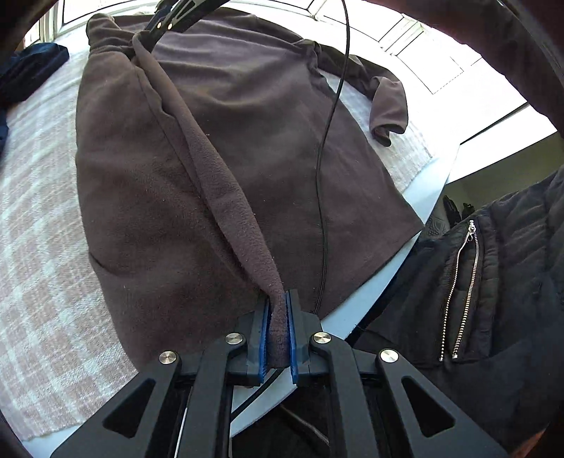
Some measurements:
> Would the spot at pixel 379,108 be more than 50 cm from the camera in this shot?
no
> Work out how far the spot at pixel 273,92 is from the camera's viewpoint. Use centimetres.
21.7 cm
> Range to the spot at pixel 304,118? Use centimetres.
22.7 cm
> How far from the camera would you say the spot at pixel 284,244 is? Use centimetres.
17.6 cm
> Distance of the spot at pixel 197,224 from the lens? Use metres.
0.141 m
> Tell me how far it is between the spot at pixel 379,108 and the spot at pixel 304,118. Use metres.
0.176 m
